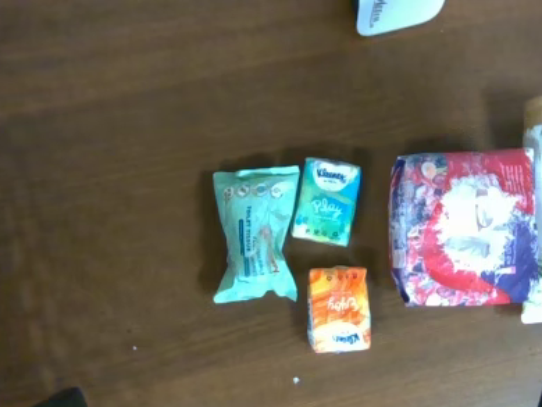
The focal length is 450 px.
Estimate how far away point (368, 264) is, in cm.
43.8
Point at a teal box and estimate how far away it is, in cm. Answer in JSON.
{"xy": [332, 178], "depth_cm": 41.5}
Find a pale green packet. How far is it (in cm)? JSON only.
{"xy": [255, 192], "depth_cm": 39.6}
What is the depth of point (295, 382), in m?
0.42
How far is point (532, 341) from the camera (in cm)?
44.3
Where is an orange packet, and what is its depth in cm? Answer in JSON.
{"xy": [338, 289], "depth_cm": 40.6}
